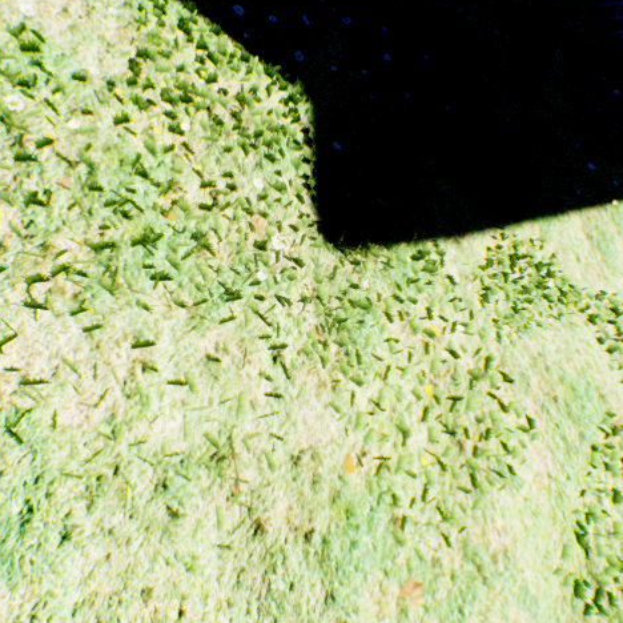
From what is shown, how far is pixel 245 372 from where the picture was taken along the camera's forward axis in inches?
97.0

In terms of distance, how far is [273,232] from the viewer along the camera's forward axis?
8.99 ft

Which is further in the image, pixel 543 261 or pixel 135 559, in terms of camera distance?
pixel 543 261

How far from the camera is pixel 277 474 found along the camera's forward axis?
239 cm

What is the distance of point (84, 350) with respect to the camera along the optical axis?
6.86 feet

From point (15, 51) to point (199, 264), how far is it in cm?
166

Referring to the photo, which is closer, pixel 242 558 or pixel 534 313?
pixel 242 558

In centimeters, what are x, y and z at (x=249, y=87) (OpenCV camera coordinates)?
(-49, -177, 322)

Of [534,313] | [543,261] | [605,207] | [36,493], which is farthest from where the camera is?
[605,207]

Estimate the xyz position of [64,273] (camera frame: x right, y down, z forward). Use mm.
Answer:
(-1292, -201, 2138)

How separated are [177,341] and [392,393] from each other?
1.44 m

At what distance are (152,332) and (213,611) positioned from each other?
1366mm

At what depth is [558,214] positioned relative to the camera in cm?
503

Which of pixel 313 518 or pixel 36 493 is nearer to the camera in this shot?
pixel 36 493

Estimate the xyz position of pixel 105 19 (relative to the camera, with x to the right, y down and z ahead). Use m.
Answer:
(-1.42, -2.02, 2.73)

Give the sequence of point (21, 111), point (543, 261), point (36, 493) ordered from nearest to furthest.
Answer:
point (36, 493)
point (21, 111)
point (543, 261)

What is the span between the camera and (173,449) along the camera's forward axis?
2175 mm

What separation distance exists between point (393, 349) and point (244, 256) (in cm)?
119

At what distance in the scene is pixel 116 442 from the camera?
6.67 ft

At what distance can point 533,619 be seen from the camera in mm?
2882

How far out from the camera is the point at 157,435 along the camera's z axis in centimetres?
216

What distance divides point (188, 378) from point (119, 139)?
152cm

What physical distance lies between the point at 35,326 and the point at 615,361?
191 inches
